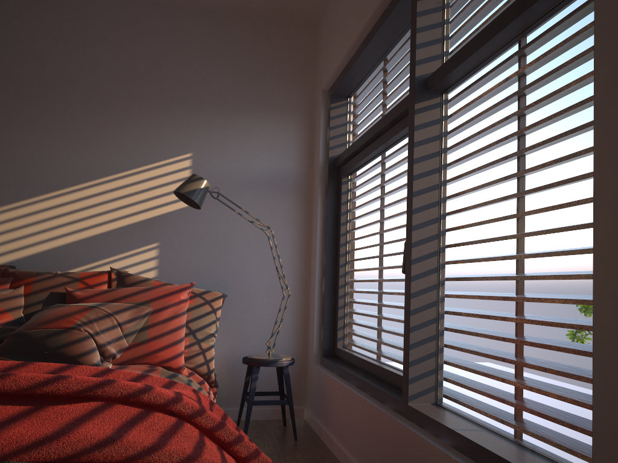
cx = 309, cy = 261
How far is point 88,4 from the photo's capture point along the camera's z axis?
3657 mm

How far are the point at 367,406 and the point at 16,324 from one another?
1922 millimetres

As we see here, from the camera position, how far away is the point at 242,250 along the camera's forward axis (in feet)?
12.5

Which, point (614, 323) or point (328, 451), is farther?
point (328, 451)

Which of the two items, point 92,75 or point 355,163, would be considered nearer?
point 355,163

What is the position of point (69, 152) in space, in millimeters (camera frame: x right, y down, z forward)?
(-1612, -731, 3591)

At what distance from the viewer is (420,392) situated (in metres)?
2.22

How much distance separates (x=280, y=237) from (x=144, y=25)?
1.76 metres

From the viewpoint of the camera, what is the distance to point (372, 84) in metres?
3.24

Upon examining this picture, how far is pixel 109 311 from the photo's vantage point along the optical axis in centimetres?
279

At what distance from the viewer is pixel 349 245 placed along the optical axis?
11.7ft

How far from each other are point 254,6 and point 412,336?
2740mm

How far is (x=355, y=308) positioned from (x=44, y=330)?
1.76 m

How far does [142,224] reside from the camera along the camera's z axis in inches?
145

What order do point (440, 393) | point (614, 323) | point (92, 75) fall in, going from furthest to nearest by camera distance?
point (92, 75)
point (440, 393)
point (614, 323)

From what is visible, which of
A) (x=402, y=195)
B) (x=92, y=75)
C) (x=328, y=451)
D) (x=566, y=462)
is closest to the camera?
(x=566, y=462)

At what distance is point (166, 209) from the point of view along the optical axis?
3709mm

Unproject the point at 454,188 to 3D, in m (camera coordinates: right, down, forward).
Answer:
(0.59, -0.29, 2.15)

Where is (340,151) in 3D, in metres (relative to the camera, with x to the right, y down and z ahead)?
(0.22, -0.76, 3.74)

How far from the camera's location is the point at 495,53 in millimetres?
1894

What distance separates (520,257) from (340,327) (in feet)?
6.62

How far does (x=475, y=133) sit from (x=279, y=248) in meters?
2.08

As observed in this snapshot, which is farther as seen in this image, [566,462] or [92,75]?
[92,75]
